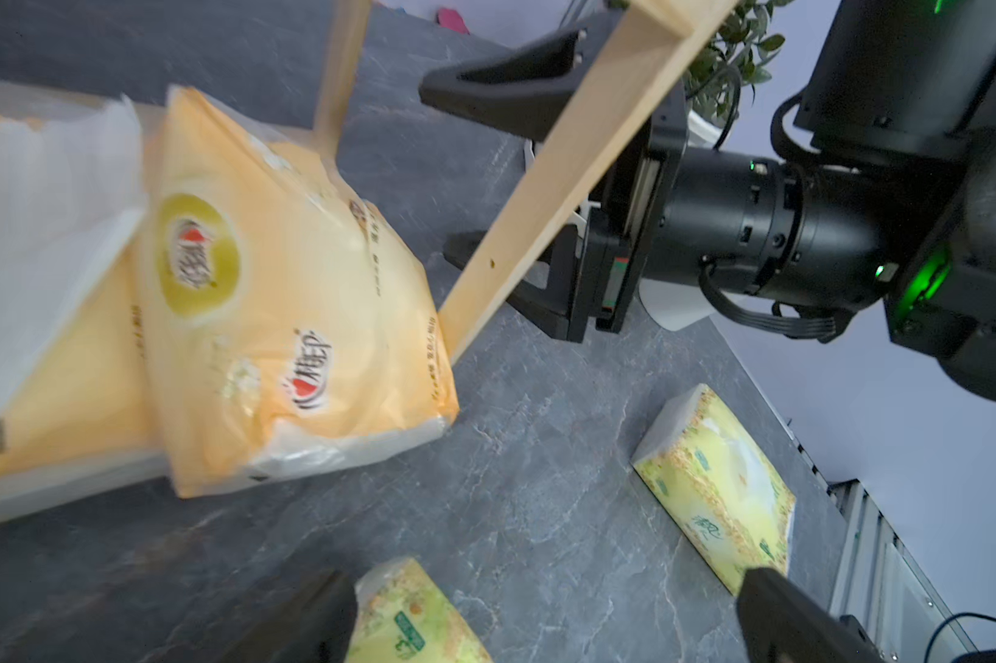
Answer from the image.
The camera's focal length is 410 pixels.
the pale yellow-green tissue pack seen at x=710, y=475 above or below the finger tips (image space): Above.
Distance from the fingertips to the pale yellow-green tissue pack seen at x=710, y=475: 23.3 centimetres.
